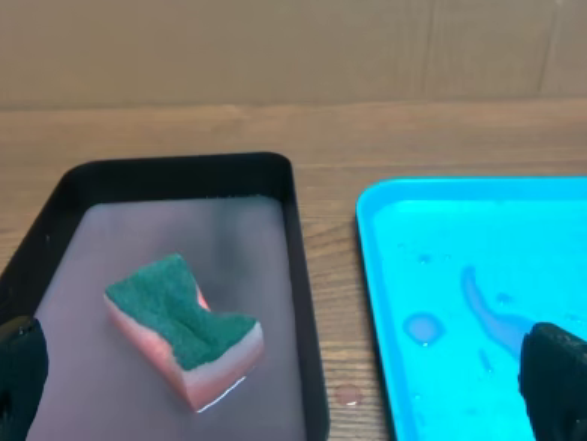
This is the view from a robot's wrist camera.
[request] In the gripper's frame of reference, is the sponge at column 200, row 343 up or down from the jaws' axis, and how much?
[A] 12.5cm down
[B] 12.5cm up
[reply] [A] 12.5cm down
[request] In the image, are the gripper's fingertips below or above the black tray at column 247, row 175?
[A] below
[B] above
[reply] [A] below
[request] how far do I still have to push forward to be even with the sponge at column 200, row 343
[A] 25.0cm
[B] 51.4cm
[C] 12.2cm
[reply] [C] 12.2cm
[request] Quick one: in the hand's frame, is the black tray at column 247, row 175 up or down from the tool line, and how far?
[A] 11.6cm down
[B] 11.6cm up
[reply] [A] 11.6cm down
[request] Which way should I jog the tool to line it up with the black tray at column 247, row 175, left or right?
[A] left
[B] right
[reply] [A] left
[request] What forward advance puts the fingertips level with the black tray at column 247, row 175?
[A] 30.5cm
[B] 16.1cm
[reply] [A] 30.5cm
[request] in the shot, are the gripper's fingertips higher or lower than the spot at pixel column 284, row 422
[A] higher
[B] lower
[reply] [A] higher
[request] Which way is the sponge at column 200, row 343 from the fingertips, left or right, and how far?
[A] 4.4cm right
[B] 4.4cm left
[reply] [B] 4.4cm left
